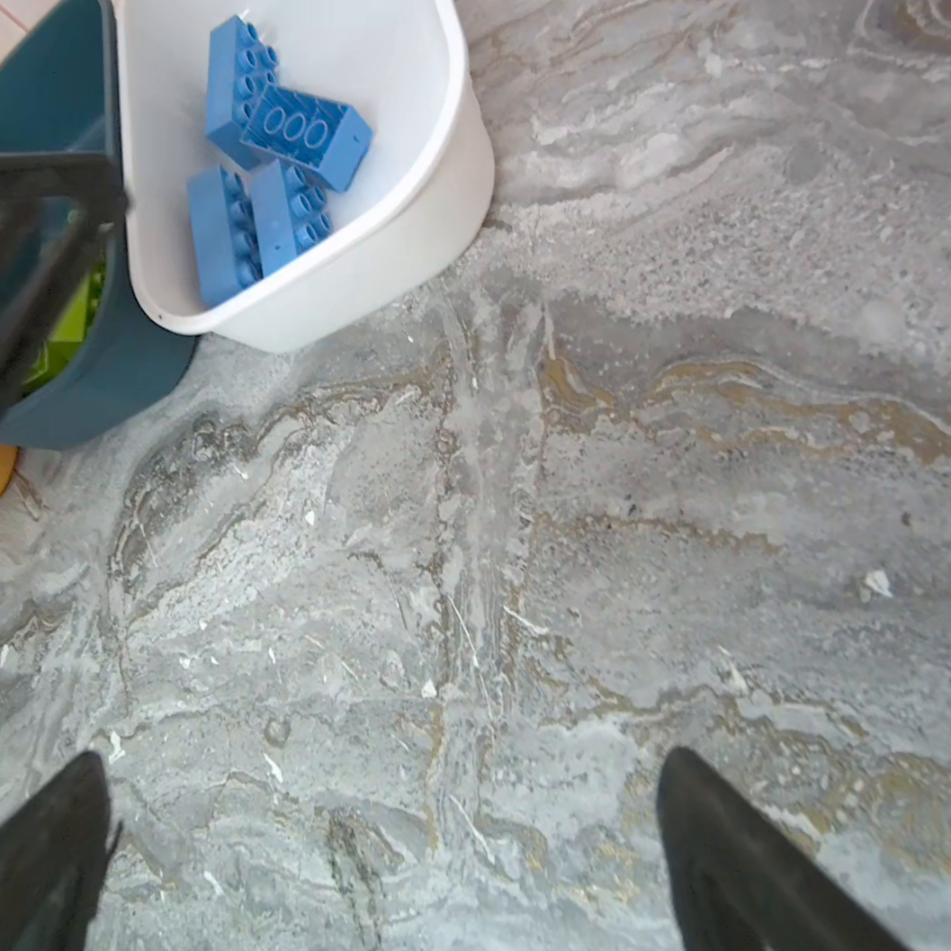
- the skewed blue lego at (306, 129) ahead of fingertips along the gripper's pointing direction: 26 centimeters
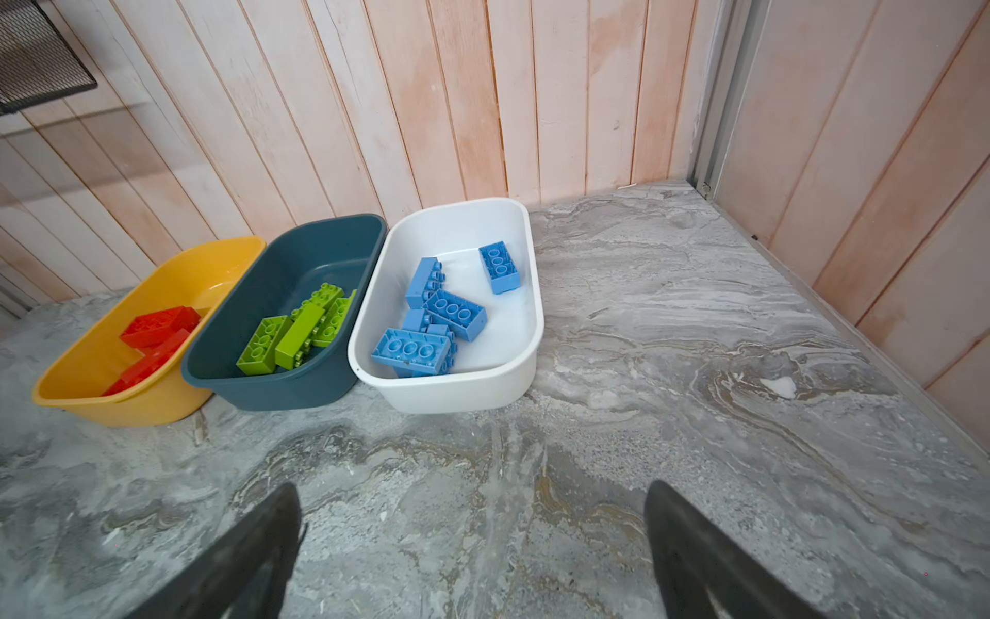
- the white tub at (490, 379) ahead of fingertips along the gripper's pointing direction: 14 centimeters
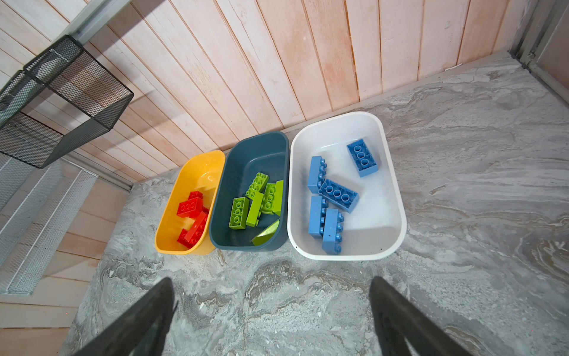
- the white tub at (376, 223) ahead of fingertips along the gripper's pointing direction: 20 centimeters
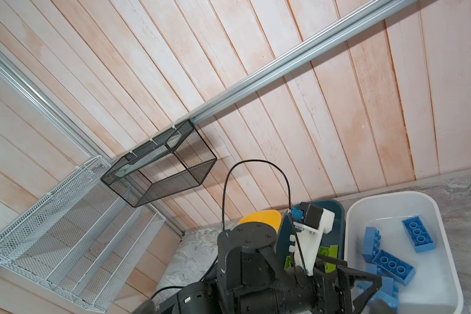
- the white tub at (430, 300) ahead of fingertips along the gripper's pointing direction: 20 centimeters
